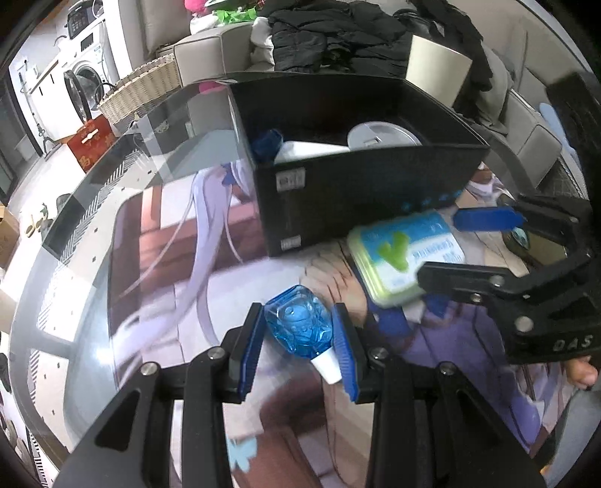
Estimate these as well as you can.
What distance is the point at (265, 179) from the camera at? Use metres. Around 0.089 metres.
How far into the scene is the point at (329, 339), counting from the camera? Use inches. Around 4.3 inches.
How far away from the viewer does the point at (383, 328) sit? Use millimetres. Around 125 millimetres.
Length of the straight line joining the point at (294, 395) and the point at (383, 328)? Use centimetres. Around 6.4 centimetres.
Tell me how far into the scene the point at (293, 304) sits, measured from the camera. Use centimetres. Around 11.6 centimetres.
